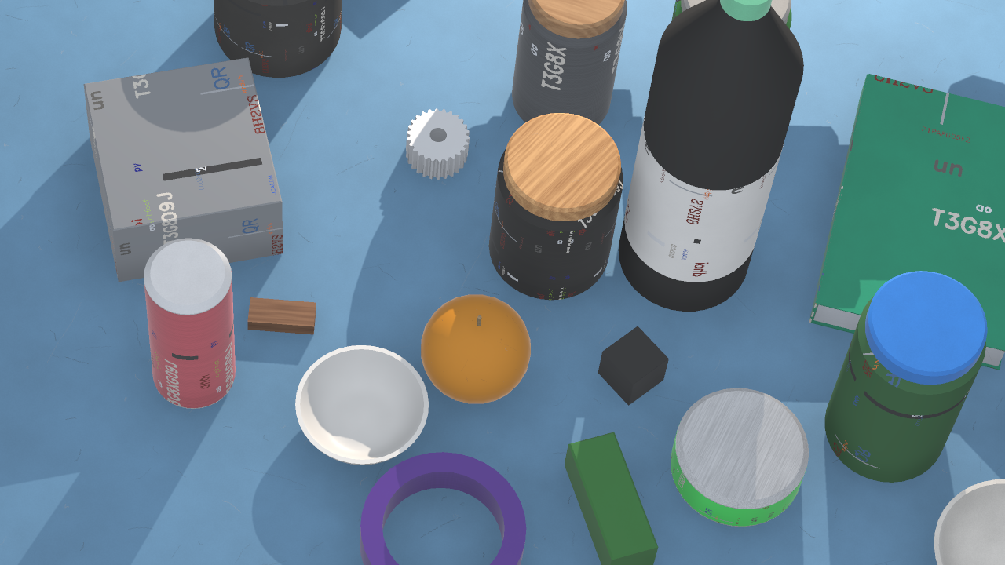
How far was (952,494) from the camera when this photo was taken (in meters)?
1.818

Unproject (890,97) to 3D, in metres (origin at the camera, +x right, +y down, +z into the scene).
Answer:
(0.266, -0.126, 1.934)

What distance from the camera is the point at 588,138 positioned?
70.72 inches

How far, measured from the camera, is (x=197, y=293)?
5.583 ft

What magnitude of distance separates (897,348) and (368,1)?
1.620 feet

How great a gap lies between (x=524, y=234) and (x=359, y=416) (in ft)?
0.518

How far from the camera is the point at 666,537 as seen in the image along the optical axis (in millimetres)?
1790

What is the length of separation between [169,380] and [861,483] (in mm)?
447

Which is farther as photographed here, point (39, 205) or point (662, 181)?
point (39, 205)

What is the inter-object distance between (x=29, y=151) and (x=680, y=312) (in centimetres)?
45.0

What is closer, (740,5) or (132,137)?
(740,5)

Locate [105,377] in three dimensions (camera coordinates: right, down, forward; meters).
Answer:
(-0.255, 0.061, 1.820)

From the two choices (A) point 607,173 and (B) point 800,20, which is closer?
(A) point 607,173

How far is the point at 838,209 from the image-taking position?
6.191 feet

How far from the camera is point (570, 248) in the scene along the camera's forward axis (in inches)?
71.05

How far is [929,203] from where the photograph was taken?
189.4 centimetres

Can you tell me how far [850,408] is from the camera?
5.795 ft
